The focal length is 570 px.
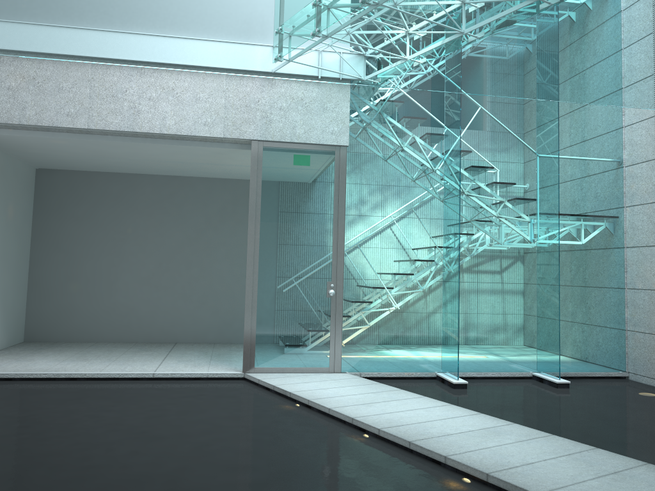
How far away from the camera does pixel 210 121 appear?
499 centimetres

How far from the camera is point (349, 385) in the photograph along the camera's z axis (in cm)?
450

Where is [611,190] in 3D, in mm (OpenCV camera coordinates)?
(2820, -354, 5623)

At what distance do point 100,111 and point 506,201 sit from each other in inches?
149

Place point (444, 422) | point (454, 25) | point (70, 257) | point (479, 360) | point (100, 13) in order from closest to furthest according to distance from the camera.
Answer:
point (100, 13) → point (454, 25) → point (444, 422) → point (479, 360) → point (70, 257)

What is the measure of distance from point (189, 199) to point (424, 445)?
472cm

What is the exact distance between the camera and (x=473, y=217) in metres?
5.36

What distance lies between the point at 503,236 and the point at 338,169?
171cm

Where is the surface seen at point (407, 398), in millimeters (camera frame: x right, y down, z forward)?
(576, 1241, 4069)

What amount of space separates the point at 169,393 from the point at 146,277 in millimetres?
2700

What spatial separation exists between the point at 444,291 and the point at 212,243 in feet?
9.87

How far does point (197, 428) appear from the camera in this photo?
3370 millimetres

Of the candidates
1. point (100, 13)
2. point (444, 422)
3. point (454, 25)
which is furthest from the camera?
point (444, 422)

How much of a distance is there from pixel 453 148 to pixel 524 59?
2991 mm

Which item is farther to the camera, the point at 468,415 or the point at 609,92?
the point at 468,415

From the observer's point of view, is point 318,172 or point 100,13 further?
point 318,172

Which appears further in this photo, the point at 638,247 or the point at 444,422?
the point at 638,247

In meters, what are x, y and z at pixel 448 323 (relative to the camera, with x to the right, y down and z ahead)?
(1.08, 0.87, 5.09)

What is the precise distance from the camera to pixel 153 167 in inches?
251

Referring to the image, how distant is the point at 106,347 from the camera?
6.19 m

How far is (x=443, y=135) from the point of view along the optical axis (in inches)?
212

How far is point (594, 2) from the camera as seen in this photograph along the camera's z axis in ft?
7.36

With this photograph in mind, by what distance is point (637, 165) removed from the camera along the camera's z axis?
216 inches
